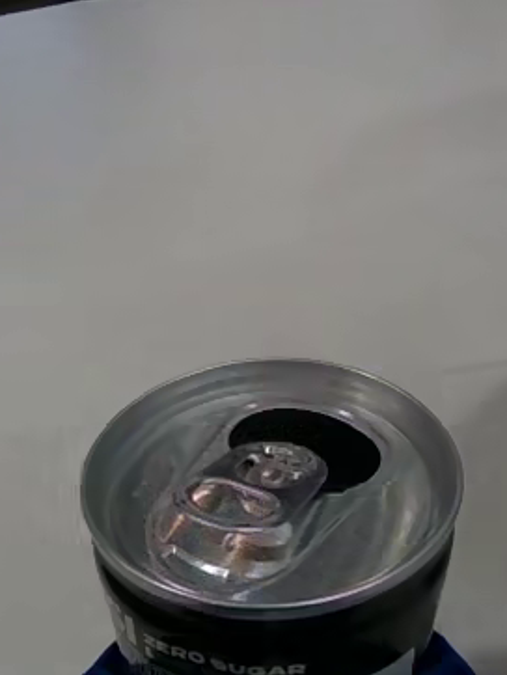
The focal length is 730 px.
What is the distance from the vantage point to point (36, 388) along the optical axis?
298mm

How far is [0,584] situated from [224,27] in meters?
0.500

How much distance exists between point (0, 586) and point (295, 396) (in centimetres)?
14.8

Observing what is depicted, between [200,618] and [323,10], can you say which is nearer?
[200,618]

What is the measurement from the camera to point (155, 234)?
37.7 cm

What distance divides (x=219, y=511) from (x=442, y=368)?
0.179 meters

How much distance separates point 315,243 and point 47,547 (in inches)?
7.21

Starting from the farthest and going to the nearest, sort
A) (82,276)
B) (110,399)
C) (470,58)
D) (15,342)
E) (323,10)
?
1. (323,10)
2. (470,58)
3. (82,276)
4. (15,342)
5. (110,399)

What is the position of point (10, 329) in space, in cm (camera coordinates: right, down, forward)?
(-10.8, -0.3, 33.5)

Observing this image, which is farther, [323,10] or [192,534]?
[323,10]

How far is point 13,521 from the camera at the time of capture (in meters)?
0.245

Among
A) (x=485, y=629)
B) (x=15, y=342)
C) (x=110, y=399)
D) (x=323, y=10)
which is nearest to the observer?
(x=485, y=629)

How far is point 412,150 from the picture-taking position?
1.307 feet

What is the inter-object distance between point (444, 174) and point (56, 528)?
254 millimetres

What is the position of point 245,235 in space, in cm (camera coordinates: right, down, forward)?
(-0.4, -4.8, 36.1)

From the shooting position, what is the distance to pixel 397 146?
405 millimetres

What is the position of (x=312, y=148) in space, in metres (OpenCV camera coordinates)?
(0.033, -0.104, 0.421)

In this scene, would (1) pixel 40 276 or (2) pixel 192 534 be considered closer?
(2) pixel 192 534

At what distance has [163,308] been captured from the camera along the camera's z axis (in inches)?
12.81

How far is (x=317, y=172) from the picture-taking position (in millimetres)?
397

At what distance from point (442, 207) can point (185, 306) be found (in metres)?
0.130

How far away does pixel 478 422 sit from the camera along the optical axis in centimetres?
24.2

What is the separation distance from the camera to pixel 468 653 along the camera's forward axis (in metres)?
0.180
